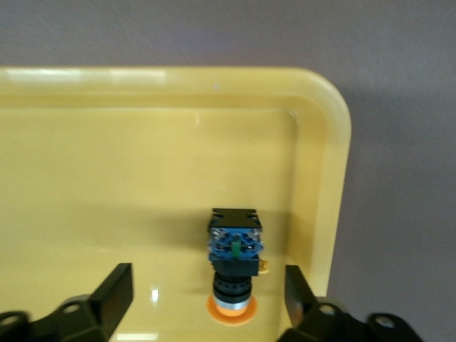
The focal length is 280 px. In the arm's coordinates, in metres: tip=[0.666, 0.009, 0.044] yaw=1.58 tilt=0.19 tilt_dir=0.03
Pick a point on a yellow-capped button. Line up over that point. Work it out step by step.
Yellow-capped button: at (234, 267)
Where the gripper would land: (213, 253)
Gap right in the picture ≈ 0.014 m
Gap up in the picture ≈ -0.010 m
Picture right, in the arm's axes = (cos(yaw), sin(yaw)) = (cos(1.58), sin(1.58)) = (-0.009, 1.000)
Picture up, in the arm's axes = (-sin(yaw), cos(yaw)) = (-1.000, -0.009)
Move = gap right * picture right + gap up * picture up = 0.014 * (-0.009, 1.000) + (-0.010) * (-1.000, -0.009) = (0.010, 0.014) m
Goal = tip + move = (0.666, 0.009) + (0.010, 0.014) = (0.676, 0.023) m
Length of the move = sqrt(0.010^2 + 0.014^2) = 0.017 m
Lined up before moving (within 0.02 m)? 0.017 < 0.02, so yes
